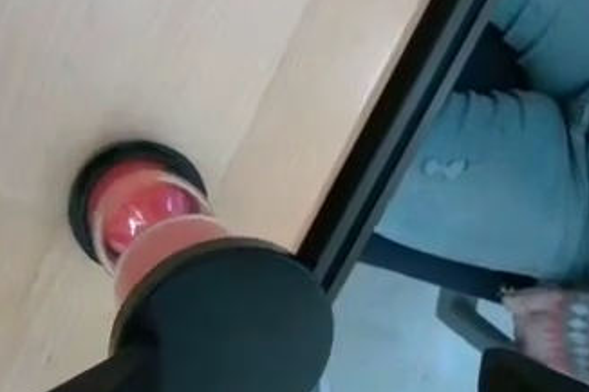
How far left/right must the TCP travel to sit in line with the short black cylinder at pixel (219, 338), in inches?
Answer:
0.7 in to the left
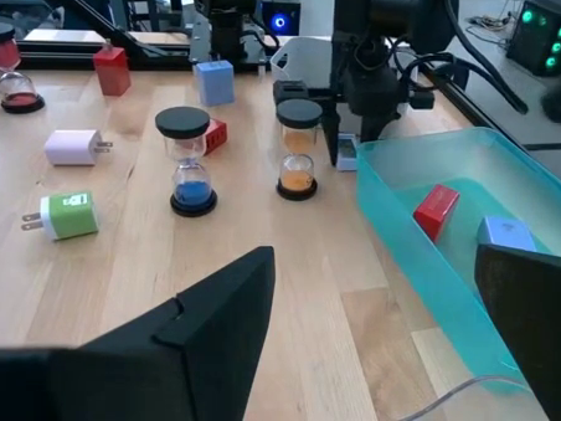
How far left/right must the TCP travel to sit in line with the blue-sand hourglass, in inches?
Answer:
6.1 in to the left
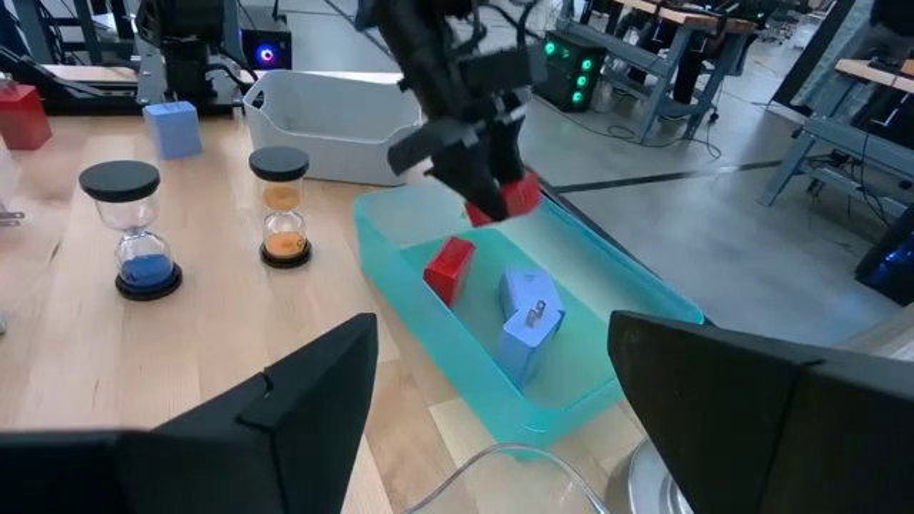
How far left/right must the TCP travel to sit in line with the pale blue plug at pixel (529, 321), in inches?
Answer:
1.7 in to the right
